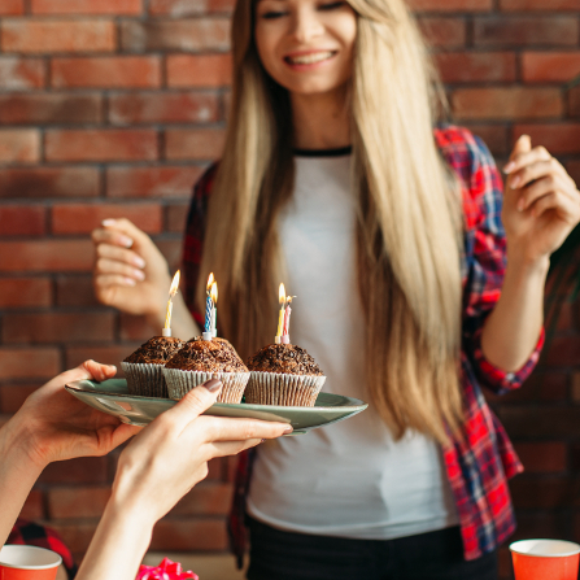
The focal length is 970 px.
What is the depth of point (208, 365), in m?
1.251
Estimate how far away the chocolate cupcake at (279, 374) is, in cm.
130.8
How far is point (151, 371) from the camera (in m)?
1.330
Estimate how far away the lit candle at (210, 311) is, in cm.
127.0
